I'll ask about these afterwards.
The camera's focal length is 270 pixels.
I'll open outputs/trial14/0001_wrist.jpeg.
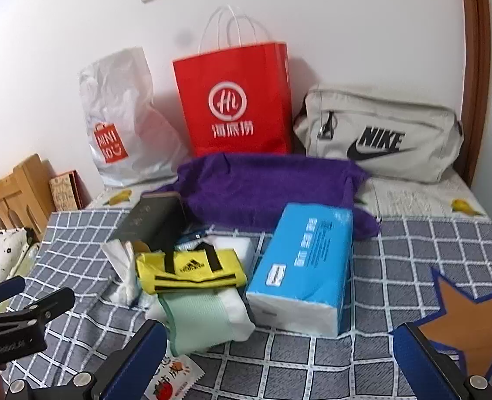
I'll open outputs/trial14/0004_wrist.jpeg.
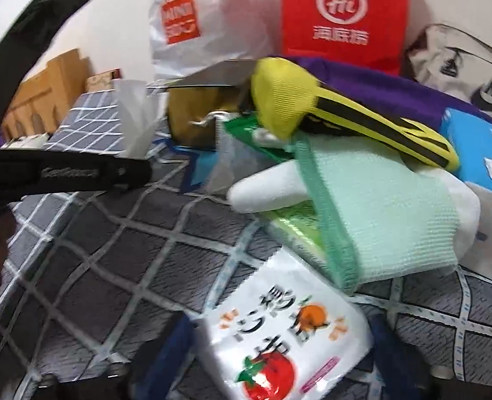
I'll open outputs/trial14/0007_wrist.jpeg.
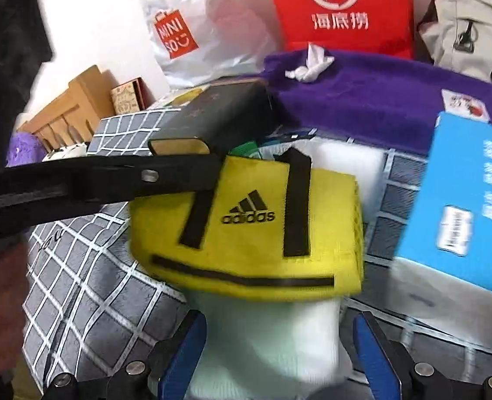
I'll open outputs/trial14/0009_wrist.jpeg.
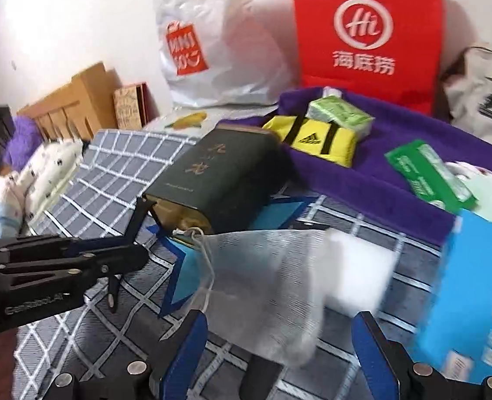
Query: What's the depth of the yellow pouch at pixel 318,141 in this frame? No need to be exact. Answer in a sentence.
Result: The camera is separated from the yellow pouch at pixel 318,141 by 30 cm.
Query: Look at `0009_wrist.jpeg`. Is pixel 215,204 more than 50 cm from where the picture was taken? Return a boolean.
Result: False
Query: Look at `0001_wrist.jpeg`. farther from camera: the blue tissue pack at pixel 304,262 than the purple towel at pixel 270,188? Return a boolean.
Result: False
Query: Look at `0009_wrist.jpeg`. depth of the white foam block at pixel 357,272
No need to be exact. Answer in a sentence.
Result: Along the camera's viewing axis, the white foam block at pixel 357,272 is 16 cm out.
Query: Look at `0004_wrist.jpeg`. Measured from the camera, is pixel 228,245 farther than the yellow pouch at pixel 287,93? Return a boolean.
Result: True
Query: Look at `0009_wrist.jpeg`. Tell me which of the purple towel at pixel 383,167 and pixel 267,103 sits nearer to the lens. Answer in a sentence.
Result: Out of the purple towel at pixel 383,167 and pixel 267,103, closest to the camera is the purple towel at pixel 383,167.
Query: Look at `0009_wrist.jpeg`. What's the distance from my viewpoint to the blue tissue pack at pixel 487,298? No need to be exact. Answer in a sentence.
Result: The distance from the camera to the blue tissue pack at pixel 487,298 is 10 cm.
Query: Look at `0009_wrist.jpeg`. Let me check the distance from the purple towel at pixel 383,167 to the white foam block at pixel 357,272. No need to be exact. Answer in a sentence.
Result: The distance separating the purple towel at pixel 383,167 and the white foam block at pixel 357,272 is roughly 17 cm.
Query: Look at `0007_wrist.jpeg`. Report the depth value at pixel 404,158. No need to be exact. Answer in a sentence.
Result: By my estimate, pixel 404,158 is 21 cm from the camera.
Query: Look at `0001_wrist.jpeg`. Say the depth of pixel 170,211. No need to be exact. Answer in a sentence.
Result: By my estimate, pixel 170,211 is 40 cm from the camera.
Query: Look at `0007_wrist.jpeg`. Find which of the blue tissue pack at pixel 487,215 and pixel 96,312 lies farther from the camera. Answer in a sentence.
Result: Of the blue tissue pack at pixel 487,215 and pixel 96,312, the camera is farther from pixel 96,312.
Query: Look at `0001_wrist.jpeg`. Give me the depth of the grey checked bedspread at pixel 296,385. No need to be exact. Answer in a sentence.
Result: The grey checked bedspread at pixel 296,385 sits 20 cm from the camera.
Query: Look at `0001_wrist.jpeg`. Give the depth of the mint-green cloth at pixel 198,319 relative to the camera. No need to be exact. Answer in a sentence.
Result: The distance between the lens and the mint-green cloth at pixel 198,319 is 22 cm.
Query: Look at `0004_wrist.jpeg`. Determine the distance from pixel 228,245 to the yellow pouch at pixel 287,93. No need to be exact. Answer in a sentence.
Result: The straight-line distance between pixel 228,245 and the yellow pouch at pixel 287,93 is 9 cm.
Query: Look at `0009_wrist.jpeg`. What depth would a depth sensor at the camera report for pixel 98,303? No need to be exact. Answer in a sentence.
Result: By my estimate, pixel 98,303 is 20 cm from the camera.
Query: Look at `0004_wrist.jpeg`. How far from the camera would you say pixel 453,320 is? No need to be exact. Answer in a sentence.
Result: The camera is separated from pixel 453,320 by 9 cm.
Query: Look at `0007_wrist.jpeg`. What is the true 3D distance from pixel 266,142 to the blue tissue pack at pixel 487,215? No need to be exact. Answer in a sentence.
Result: A string stretched from pixel 266,142 to the blue tissue pack at pixel 487,215 would measure 22 cm.
